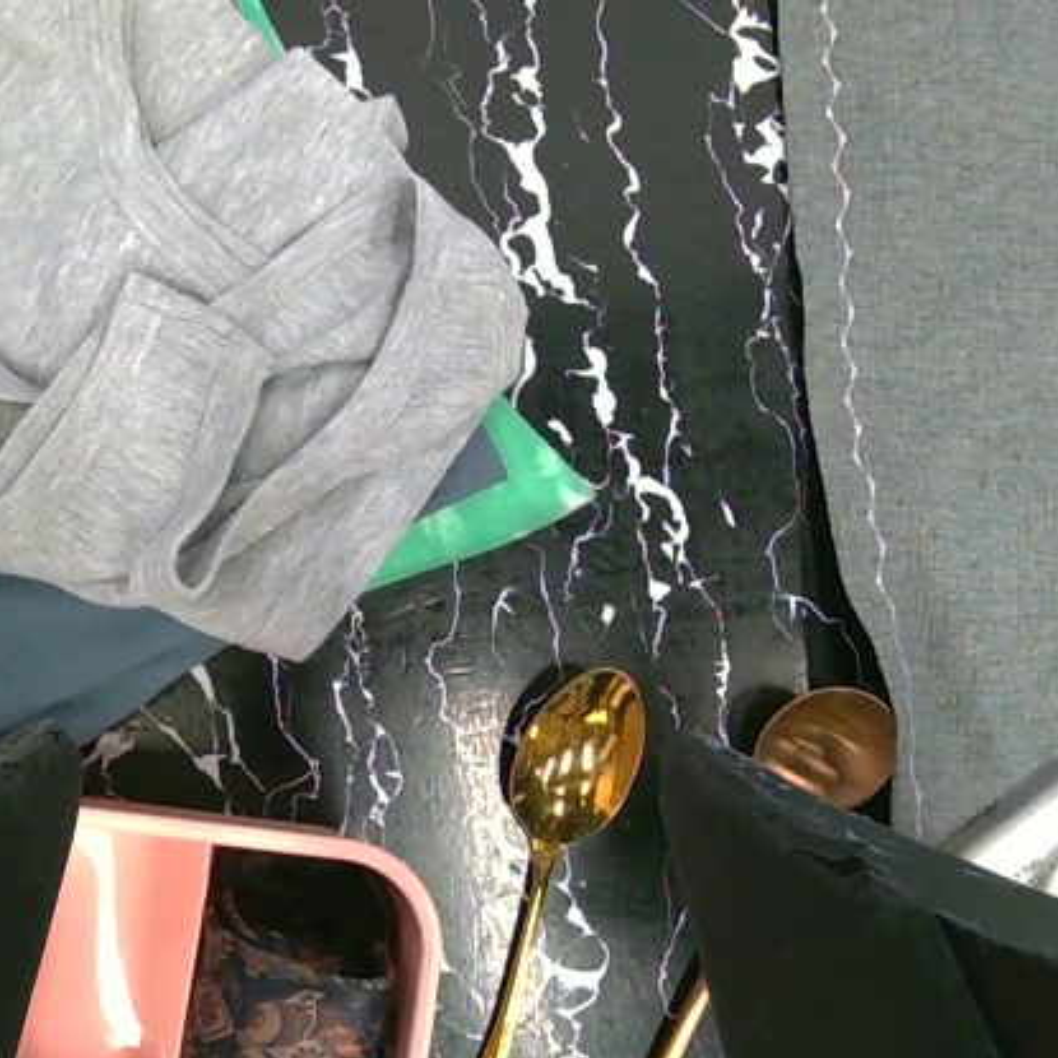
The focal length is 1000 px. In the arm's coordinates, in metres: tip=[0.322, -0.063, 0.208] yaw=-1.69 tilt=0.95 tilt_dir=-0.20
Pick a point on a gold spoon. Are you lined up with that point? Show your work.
Gold spoon: pixel (569, 755)
Going straight down, the gripper lands at: (315, 723)
Gap right in the image ~ 0.082 m
Gap up in the image ~ -0.009 m
Image right, in the arm's axes = (cos(yaw), sin(yaw)) = (cos(-1.69), sin(-1.69)) = (-0.119, -0.993)
Image up, in the arm's axes = (-sin(yaw), cos(yaw)) = (0.993, -0.119)
Move = gap right * image right + gap up * image up = 0.082 * (-0.119, -0.993) + (-0.009) * (0.993, -0.119) = (-0.019, -0.080) m
Target = tip + move = (0.322, -0.063) + (-0.019, -0.080) = (0.303, -0.143) m
Length of the move = sqrt((-0.019)**2 + (-0.080)**2) = 0.082 m
Lined up (within 0.02 m)? 0.082 >= 0.02, so no
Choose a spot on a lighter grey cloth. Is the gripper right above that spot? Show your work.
Lighter grey cloth: pixel (82, 307)
Going straight down, the gripper lands at: (315, 723)
Gap right in the image ~ -0.073 m
Gap up in the image ~ 0.122 m
Image right, in the arm's axes = (cos(yaw), sin(yaw)) = (cos(-1.69), sin(-1.69)) = (-0.119, -0.993)
Image up, in the arm's axes = (-sin(yaw), cos(yaw)) = (0.993, -0.119)
Move = gap right * image right + gap up * image up = -0.073 * (-0.119, -0.993) + 0.122 * (0.993, -0.119) = (0.130, 0.058) m
Target = tip + move = (0.322, -0.063) + (0.130, 0.058) = (0.452, -0.005) m
Length of the move = sqrt(0.130**2 + 0.058**2) = 0.142 m
Lined up (within 0.02 m)? 0.142 >= 0.02, so no
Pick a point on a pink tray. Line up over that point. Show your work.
Pink tray: pixel (136, 980)
Going straight down, the gripper lands at: (315, 723)
Gap right in the image ~ -0.059 m
Gap up in the image ~ -0.086 m
Image right, in the arm's axes = (cos(yaw), sin(yaw)) = (cos(-1.69), sin(-1.69)) = (-0.119, -0.993)
Image up, in the arm's axes = (-sin(yaw), cos(yaw)) = (0.993, -0.119)
Move = gap right * image right + gap up * image up = -0.059 * (-0.119, -0.993) + (-0.086) * (0.993, -0.119) = (-0.078, 0.069) m
Target = tip + move = (0.322, -0.063) + (-0.078, 0.069) = (0.244, 0.006) m
Length of the move = sqrt((-0.078)**2 + 0.069**2) = 0.104 m
Lined up before moving (within 0.02 m)? 0.104 >= 0.02, so no
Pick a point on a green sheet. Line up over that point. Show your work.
Green sheet: pixel (526, 493)
Going straight down, the gripper lands at: (315, 723)
Gap right in the image ~ 0.066 m
Gap up in the image ~ 0.075 m
Image right, in the arm's axes = (cos(yaw), sin(yaw)) = (cos(-1.69), sin(-1.69)) = (-0.119, -0.993)
Image up, in the arm's axes = (-sin(yaw), cos(yaw)) = (0.993, -0.119)
Move = gap right * image right + gap up * image up = 0.066 * (-0.119, -0.993) + 0.075 * (0.993, -0.119) = (0.067, -0.074) m
Target = tip + move = (0.322, -0.063) + (0.067, -0.074) = (0.389, -0.137) m
Length of the move = sqrt(0.067**2 + (-0.074)**2) = 0.100 m
Lined up before moving (within 0.02 m)? 0.100 >= 0.02, so no
